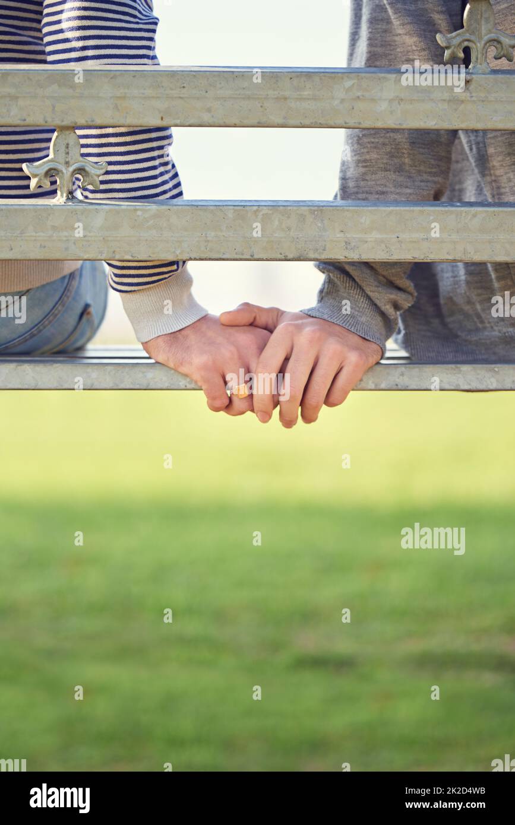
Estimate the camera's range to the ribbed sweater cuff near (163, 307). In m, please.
1.56

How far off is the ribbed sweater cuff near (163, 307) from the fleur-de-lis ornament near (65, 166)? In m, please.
0.21

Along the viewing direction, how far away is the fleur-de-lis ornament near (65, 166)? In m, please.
1.41

